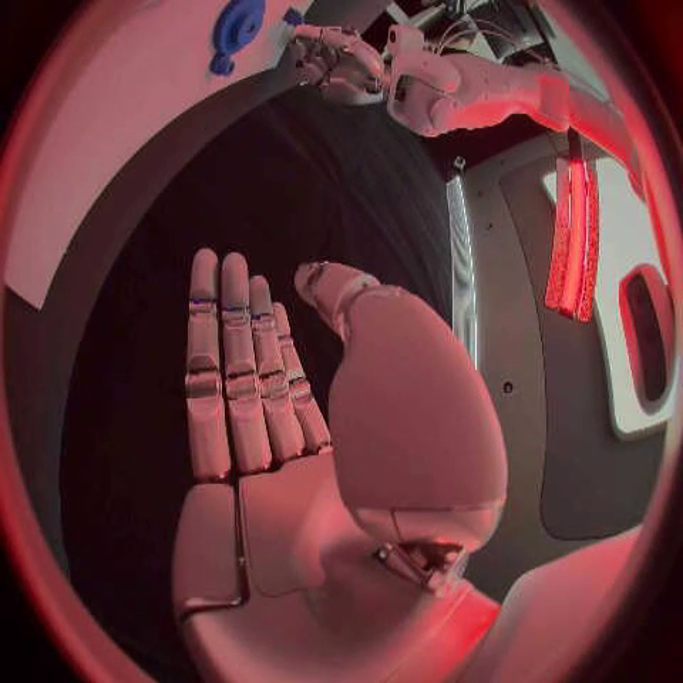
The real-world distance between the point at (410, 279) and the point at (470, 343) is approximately 2.6 feet.
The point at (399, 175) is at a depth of 4.1 feet.
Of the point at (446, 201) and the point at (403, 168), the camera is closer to the point at (403, 168).
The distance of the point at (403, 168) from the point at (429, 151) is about 3.6 feet.
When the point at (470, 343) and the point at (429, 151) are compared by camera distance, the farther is the point at (429, 151).
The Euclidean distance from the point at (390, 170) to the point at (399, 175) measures 0.3 feet.
